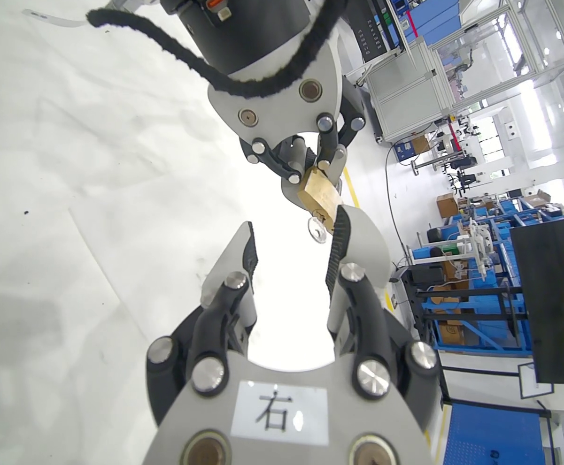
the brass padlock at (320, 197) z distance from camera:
155 millimeters
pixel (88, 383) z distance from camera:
159 millimeters
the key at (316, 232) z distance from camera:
377 millimeters
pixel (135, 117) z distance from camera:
210 millimeters
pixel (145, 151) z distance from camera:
213 millimeters
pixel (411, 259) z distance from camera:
2883 millimeters
